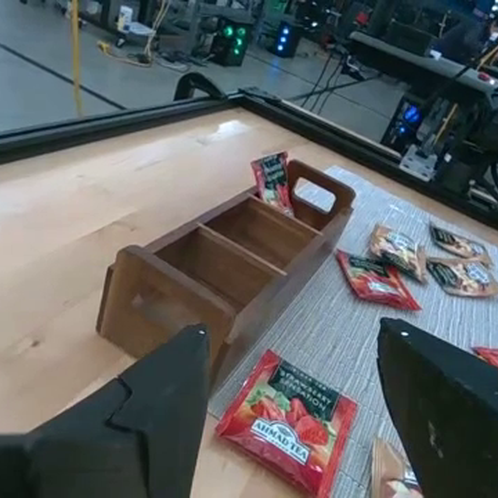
The z-distance from the camera to the red packet is 25.0 cm.
Seen from the wrist camera, the tray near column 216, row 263 is offset from the fingertips by 3.2 cm to the left.
The estimated depth of the tray from the camera is 30.1 cm.
